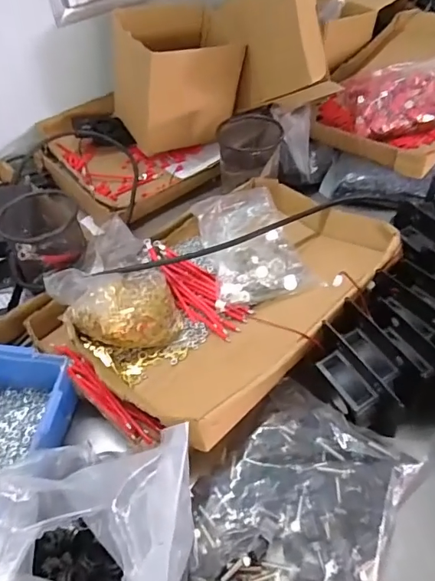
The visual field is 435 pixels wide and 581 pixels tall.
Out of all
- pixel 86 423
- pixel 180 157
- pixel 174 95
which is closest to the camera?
pixel 86 423

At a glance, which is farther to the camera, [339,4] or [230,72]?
[339,4]

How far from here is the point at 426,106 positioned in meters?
0.668

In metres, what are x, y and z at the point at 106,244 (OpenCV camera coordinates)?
(-0.127, -0.052, 0.523)

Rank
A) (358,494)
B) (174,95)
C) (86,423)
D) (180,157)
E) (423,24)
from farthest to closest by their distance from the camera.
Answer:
(423,24)
(180,157)
(174,95)
(86,423)
(358,494)

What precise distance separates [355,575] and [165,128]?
58.0 centimetres

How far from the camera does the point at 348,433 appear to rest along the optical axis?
0.403 m

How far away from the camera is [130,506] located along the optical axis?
29.0 cm

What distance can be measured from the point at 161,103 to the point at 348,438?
19.45 inches

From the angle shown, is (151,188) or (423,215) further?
(151,188)

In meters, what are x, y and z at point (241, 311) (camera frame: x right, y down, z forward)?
(0.026, 0.023, 0.492)

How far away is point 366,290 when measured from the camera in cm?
45.5

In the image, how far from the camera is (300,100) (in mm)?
669

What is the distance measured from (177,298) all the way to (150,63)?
0.315 m

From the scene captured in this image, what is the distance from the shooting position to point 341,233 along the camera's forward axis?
0.565 metres

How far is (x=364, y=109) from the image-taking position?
663 mm

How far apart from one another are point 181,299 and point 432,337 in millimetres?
258

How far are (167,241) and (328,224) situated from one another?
20.3 centimetres

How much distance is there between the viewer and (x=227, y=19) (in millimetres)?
665

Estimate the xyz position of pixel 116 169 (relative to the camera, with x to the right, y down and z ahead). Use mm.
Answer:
(-155, -185, 707)

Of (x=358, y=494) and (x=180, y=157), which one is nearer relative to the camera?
(x=358, y=494)

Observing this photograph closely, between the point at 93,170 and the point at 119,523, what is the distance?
1.832 feet

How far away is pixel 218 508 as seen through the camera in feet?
1.215
